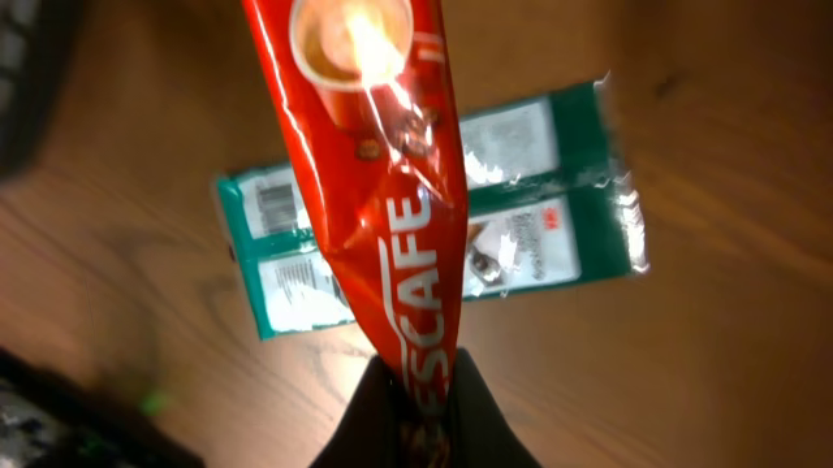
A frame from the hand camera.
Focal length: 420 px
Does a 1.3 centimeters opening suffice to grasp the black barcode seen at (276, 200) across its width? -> No
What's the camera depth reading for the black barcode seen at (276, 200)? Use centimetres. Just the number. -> 34.3
